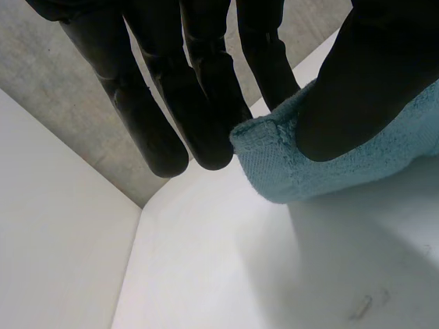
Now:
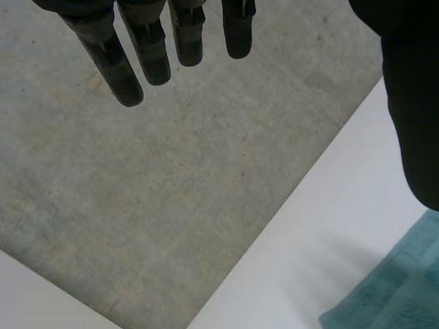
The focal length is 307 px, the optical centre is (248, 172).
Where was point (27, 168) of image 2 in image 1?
[28, 22]
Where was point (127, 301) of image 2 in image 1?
[111, 159]
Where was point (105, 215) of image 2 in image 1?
[98, 81]
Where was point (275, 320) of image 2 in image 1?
[226, 172]
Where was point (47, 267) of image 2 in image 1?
[45, 116]
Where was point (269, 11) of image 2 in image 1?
out of view
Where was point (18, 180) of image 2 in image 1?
[19, 31]
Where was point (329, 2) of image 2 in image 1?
out of view
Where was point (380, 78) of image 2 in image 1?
hidden
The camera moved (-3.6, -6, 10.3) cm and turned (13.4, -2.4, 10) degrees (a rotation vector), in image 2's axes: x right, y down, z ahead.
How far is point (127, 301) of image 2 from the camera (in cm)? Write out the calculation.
In image 1: (111, 159)
Lens distortion: small
With the camera's turn undone = (111, 159) rotated by (-13.4, 2.4, -10) degrees = (129, 254)
Disparity in y = 254 − 301 = -47 px
Pixels from centre = 254 − 172 = 82 px
Depth = (focal length × move down − pixels from centre × move ahead) ÷ disparity = (307 × (-6) − 82 × 10.3) ÷ (-47) = (-1842 − 844.6) ÷ (-47) = -2686.6 ÷ (-47) = 57.2 cm
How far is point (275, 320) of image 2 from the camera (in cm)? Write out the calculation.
In image 1: (226, 172)
Lens distortion: small
With the camera's turn undone = (226, 172) rotated by (-13.4, 2.4, -10) degrees = (245, 248)
Disparity in y = 248 − 320 = -72 px
Pixels from centre = 248 − 172 = 76 px
Depth = (focal length × move down − pixels from centre × move ahead) ÷ disparity = (307 × (-6) − 76 × 10.3) ÷ (-72) = (-1842 − 782.8) ÷ (-72) = -2624.8 ÷ (-72) = 36.5 cm
